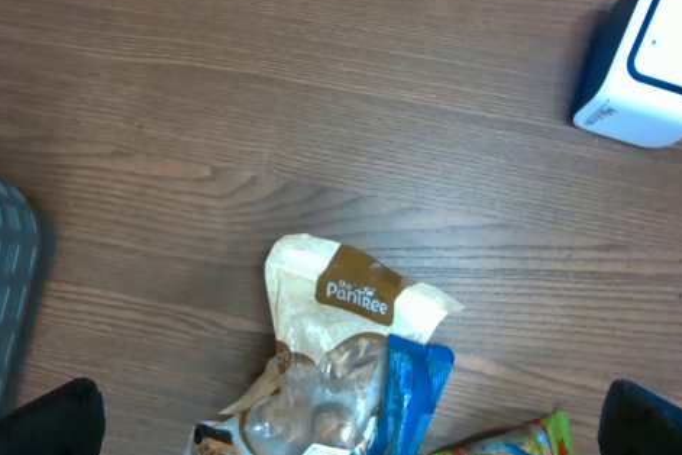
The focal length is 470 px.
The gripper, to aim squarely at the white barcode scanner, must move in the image up.
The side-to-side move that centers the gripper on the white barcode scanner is 249 millimetres right.
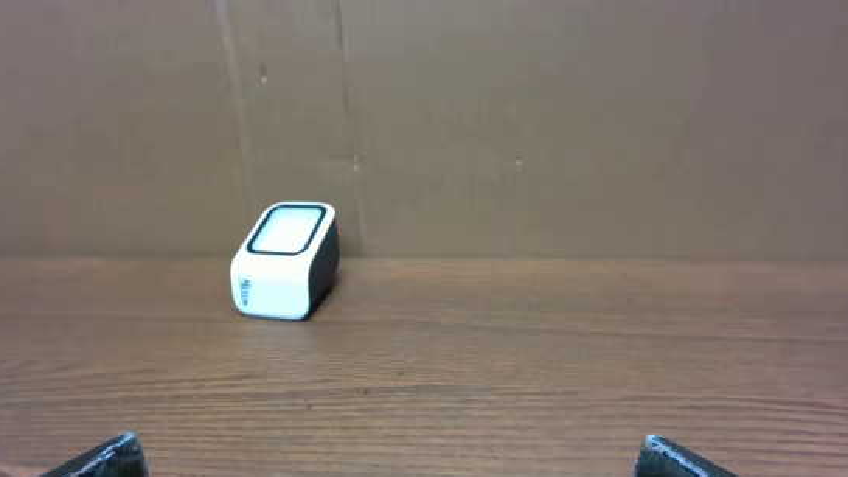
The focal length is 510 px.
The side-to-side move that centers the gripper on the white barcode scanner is 104 millimetres left.
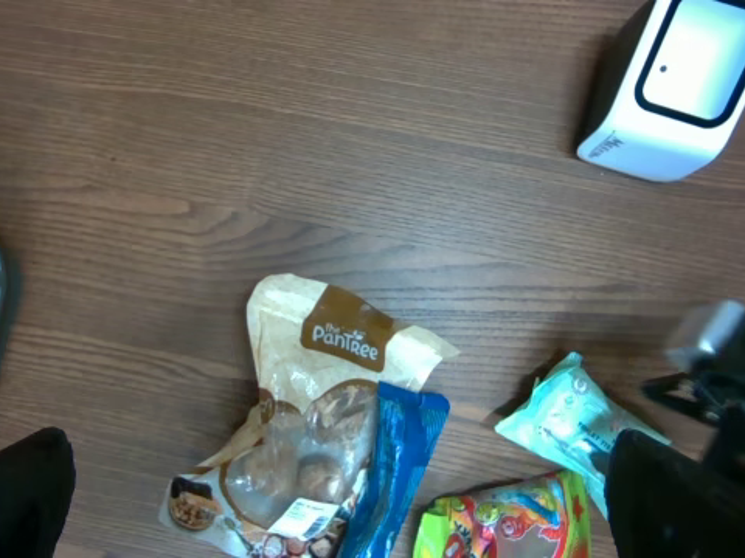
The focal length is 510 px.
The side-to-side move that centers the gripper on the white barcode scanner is 252 millimetres right.
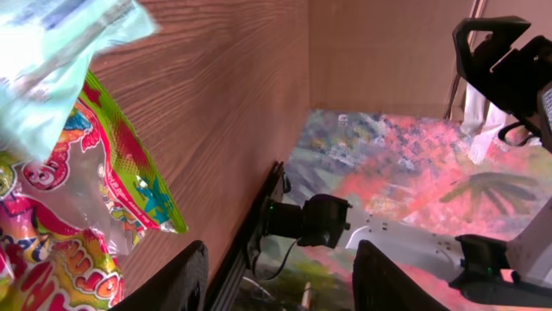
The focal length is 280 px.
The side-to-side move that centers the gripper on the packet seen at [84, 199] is 106 millimetres left.
